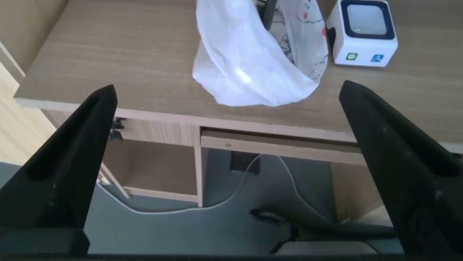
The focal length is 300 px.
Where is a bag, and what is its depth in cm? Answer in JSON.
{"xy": [252, 71], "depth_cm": 42.0}
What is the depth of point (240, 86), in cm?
42.6
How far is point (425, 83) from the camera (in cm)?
48.5
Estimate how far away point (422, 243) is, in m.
0.083
